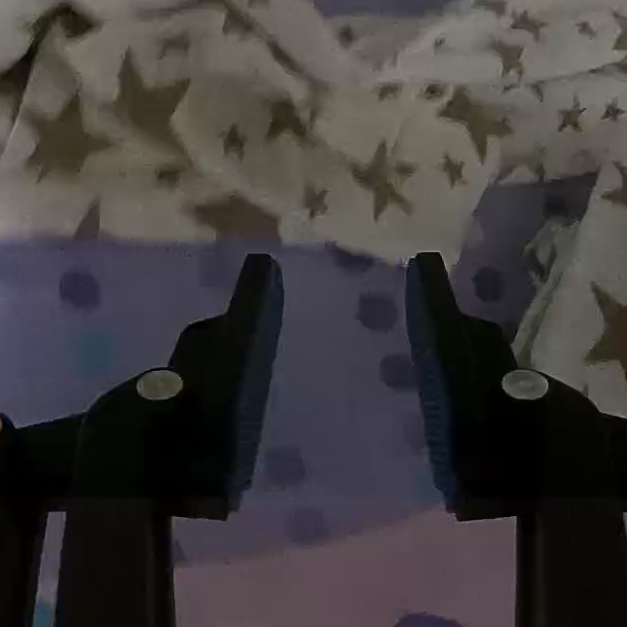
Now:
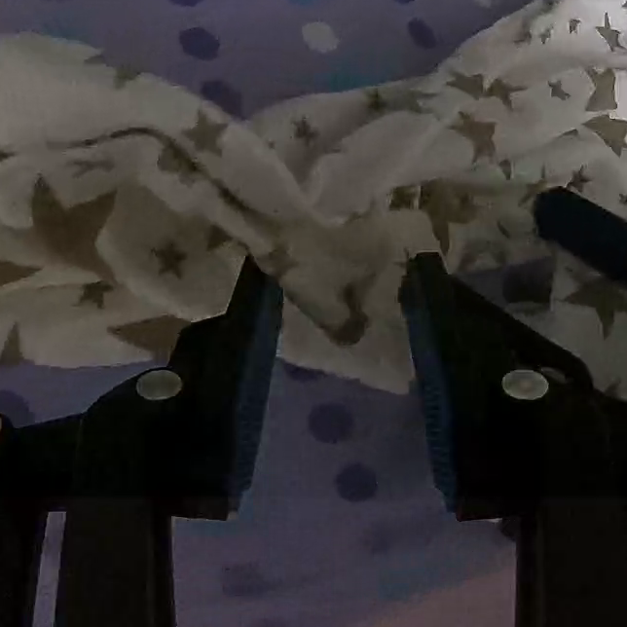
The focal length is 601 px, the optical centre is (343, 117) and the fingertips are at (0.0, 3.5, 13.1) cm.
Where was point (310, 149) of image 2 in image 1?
[356, 48]
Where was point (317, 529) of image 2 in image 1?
[359, 418]
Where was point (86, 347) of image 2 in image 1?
[158, 223]
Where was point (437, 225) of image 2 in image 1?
[475, 136]
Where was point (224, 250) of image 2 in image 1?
[281, 141]
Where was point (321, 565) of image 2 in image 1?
[362, 455]
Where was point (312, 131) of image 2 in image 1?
[356, 35]
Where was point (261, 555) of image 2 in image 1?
[303, 440]
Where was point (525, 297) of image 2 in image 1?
[561, 212]
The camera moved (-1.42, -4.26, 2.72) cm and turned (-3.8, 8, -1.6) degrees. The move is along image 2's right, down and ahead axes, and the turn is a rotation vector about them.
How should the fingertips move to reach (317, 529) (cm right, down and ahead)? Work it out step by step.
In image 1: (359, 418)
Lens distortion: too large to triangulate
Depth ≈ 15.3 cm
Right of the camera ≈ -0.8 cm
Down from the camera ≈ 12.7 cm
Offset = (right, down, depth) - fingertips = (-0.8, 12.7, 15.3) - (0.0, 3.5, 13.1) = (-0.8, 9.2, 2.2) cm
Would the fingertips close on that exact spot? no
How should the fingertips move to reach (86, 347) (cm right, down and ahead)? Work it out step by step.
In image 1: (158, 223)
Lens distortion: too large to triangulate
Depth ≈ 13.5 cm
Right of the camera ≈ -6.6 cm
Down from the camera ≈ 5.8 cm
Offset = (right, down, depth) - fingertips = (-6.6, 5.8, 13.5) - (0.0, 3.5, 13.1) = (-6.6, 2.3, 0.4) cm
Would the fingertips close on that exact spot? no
